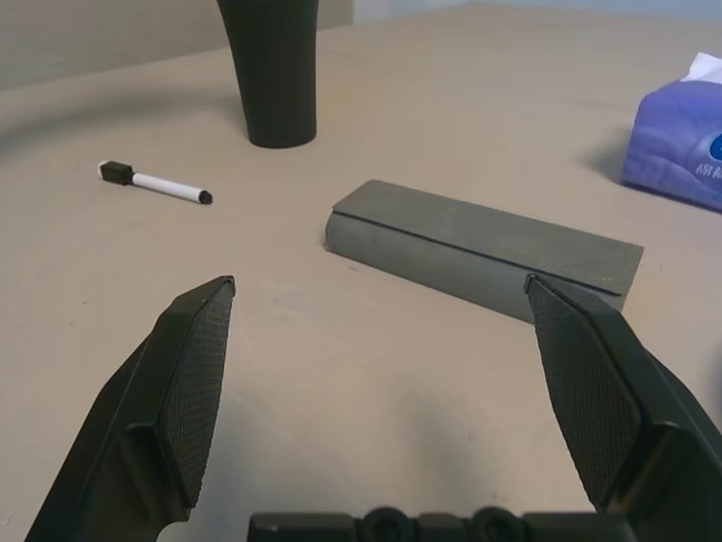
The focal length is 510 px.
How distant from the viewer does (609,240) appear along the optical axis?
9.97 inches

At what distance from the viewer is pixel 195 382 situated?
0.098 m

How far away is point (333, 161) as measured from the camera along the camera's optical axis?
41.3cm

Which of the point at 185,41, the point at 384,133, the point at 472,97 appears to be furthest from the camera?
the point at 185,41

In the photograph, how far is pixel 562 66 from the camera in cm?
66.4

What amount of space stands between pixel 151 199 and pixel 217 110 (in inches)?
8.44

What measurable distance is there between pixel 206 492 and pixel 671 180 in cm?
33.6

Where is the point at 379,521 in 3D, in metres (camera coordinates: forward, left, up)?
(0.064, -0.002, -0.031)

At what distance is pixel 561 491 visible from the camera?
7.14 inches

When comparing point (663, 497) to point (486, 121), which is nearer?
point (663, 497)

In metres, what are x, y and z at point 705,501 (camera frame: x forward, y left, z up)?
(0.073, -0.048, -0.032)

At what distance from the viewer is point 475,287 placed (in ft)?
0.828

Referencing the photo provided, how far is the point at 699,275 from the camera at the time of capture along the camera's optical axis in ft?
0.921

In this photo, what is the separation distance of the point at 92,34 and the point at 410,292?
3.338ft

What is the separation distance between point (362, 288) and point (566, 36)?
29.96 inches

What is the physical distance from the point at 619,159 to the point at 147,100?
1.640ft

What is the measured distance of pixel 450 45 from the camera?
0.793 metres

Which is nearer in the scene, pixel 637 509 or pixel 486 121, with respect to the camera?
pixel 637 509

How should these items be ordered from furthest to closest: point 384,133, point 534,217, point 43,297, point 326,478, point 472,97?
1. point 472,97
2. point 384,133
3. point 534,217
4. point 43,297
5. point 326,478

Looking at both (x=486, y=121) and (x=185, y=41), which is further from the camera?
(x=185, y=41)

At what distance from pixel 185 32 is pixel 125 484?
1.217 m

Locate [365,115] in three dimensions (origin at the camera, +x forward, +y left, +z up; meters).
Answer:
(0.512, -0.004, 0.157)

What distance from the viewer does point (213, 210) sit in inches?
13.74
